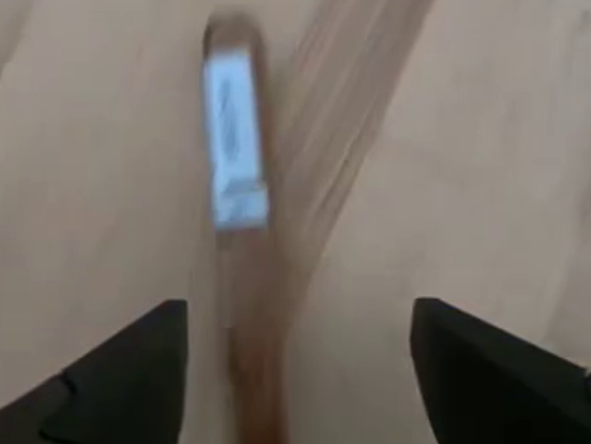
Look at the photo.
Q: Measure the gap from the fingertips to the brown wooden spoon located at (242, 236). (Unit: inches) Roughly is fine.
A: I'd put it at 2 inches.
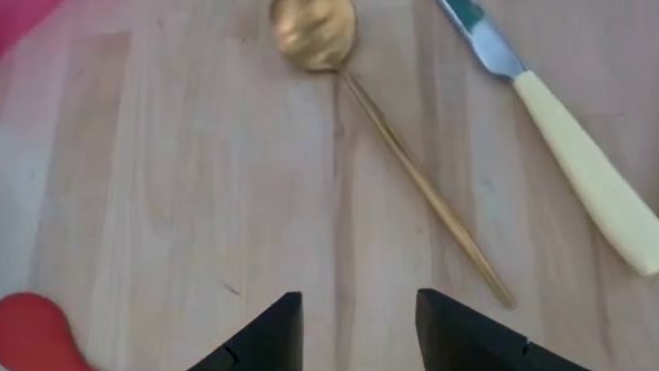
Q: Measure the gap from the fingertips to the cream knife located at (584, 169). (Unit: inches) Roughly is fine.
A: I'd put it at 5 inches.
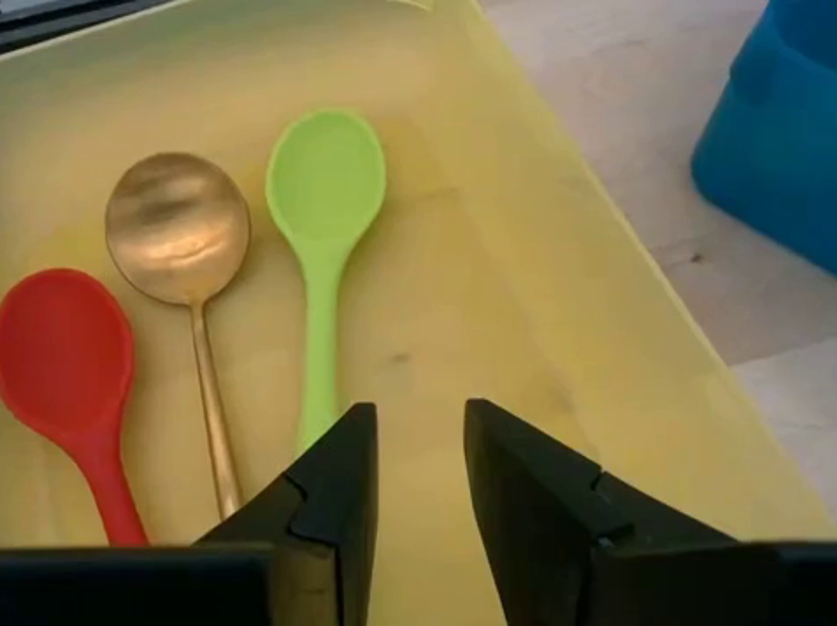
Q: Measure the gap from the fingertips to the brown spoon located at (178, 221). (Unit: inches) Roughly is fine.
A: I'd put it at 5 inches.
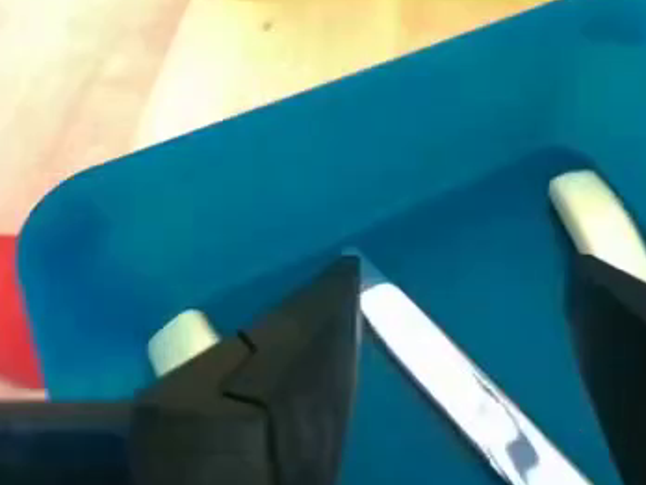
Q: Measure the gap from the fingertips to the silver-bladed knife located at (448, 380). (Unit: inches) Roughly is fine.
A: I'd put it at 3 inches.
